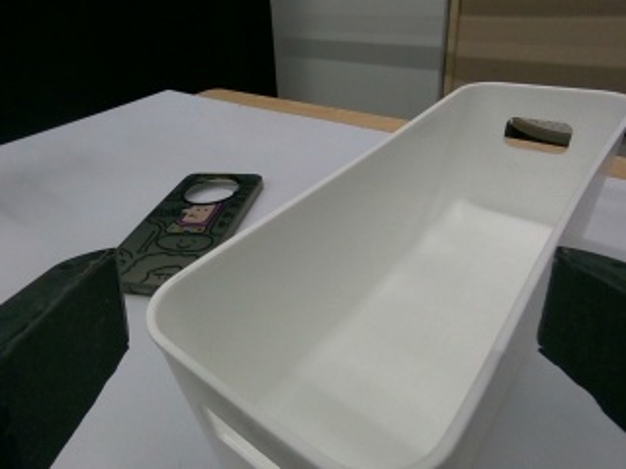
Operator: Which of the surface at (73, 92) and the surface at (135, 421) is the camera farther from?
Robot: surface at (73, 92)
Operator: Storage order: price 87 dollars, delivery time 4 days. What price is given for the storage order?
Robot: 87 dollars
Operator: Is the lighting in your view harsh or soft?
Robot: Soft and fairly dim
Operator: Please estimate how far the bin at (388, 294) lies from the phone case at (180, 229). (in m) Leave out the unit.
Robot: 0.165
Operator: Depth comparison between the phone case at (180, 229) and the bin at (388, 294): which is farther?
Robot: phone case
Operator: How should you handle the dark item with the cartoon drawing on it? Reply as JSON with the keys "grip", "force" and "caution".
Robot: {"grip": "pinch it by its opposite long edges", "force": "gentle", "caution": "avoid bending it or scratching the printed design"}
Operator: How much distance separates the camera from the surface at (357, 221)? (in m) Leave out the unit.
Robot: 0.225
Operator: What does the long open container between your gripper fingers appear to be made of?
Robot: It appears to be made of smooth, rigid plastic.
